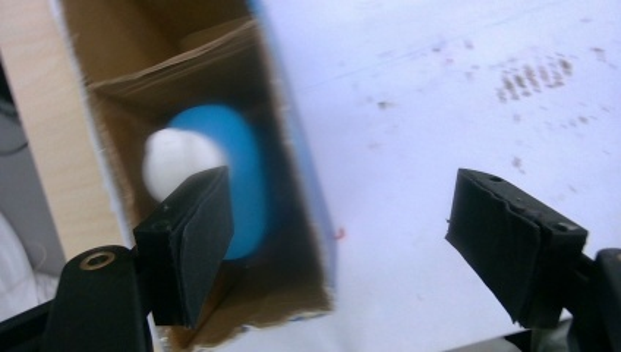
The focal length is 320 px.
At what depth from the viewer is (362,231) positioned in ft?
1.053

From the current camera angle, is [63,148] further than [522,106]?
Yes

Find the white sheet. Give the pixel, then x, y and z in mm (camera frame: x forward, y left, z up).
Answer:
(440, 94), at (314, -128, 81)

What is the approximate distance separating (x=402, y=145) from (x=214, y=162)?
0.736 ft

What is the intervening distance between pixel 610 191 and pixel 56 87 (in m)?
0.595

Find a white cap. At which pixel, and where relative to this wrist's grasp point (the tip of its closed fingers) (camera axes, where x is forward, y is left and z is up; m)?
(182, 159), offset (0.015, 0.062, 0.014)

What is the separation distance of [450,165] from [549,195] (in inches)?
4.01

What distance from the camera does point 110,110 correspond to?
0.172 meters

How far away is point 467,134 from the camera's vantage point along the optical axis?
313 millimetres

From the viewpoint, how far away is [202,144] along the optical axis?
13.6 cm

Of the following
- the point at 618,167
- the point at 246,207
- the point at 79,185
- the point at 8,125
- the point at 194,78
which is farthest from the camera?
the point at 8,125

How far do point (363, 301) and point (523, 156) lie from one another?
21.4 centimetres

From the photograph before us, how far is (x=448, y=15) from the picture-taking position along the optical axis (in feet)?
1.022

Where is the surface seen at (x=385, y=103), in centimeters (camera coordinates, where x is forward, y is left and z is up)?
(31.7, -7.5, 7.3)

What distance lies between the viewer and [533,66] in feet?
1.012

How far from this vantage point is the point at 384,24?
12.40 inches

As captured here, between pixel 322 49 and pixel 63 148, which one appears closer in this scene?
pixel 322 49

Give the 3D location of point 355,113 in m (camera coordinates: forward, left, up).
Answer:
(0.319, -0.044, 0.063)

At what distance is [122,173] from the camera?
168 mm
